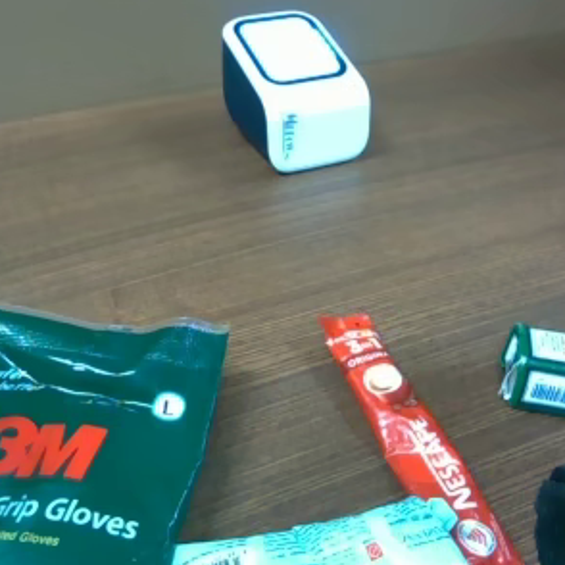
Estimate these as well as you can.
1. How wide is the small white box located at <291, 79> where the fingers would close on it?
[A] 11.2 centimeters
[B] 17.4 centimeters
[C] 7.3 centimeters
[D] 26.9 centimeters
A
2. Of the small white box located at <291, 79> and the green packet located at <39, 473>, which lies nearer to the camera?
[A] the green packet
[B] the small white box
A
